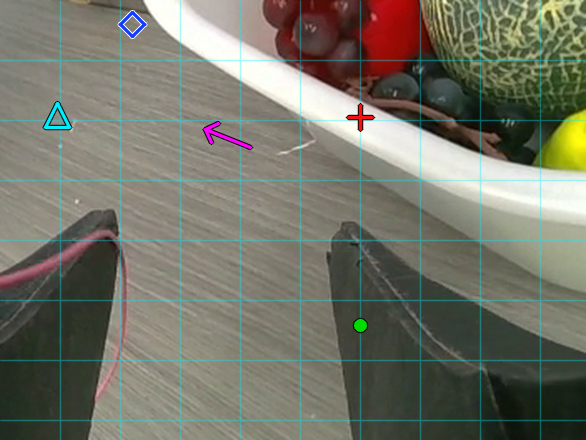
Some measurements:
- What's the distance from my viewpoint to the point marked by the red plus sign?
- The camera is separated from the point marked by the red plus sign by 19.4 centimetres.
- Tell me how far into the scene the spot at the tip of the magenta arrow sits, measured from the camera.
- The depth of the spot at the tip of the magenta arrow is 40.9 centimetres.
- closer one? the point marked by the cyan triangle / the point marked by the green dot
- The nearer to the camera, of the point marked by the cyan triangle and the point marked by the green dot, is the point marked by the green dot.
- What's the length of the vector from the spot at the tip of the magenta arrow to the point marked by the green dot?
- The point marked by the green dot lies at a distance from the spot at the tip of the magenta arrow of about 30.7 centimetres.
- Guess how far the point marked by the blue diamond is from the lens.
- The z-distance from the camera to the point marked by the blue diamond is 48.4 centimetres.
